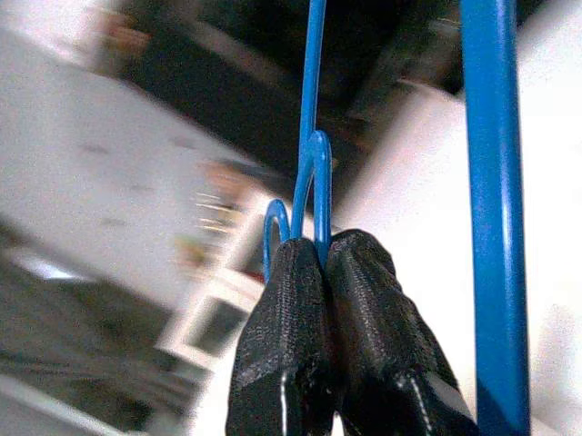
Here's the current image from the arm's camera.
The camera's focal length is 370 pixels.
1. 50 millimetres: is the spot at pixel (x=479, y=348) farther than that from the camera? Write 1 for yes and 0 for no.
1
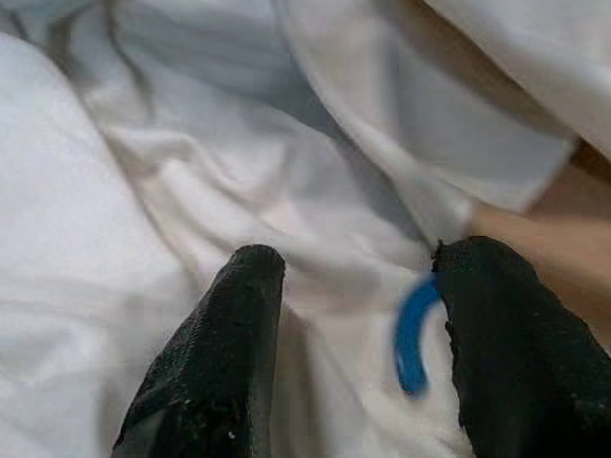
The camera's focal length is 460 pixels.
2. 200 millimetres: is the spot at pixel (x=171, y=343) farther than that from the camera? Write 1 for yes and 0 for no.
0
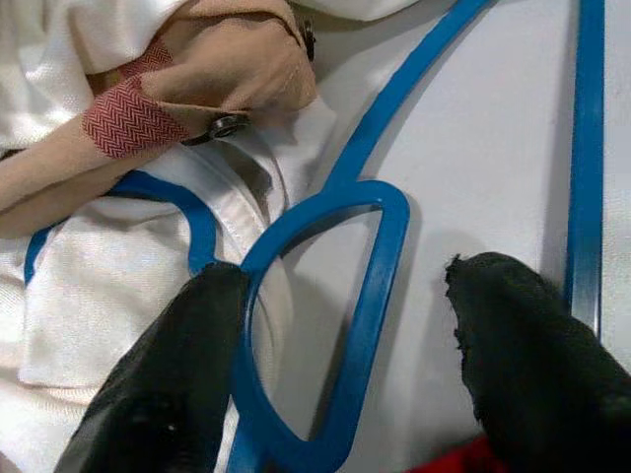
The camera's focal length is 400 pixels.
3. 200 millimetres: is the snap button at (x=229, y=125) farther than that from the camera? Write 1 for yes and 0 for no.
0
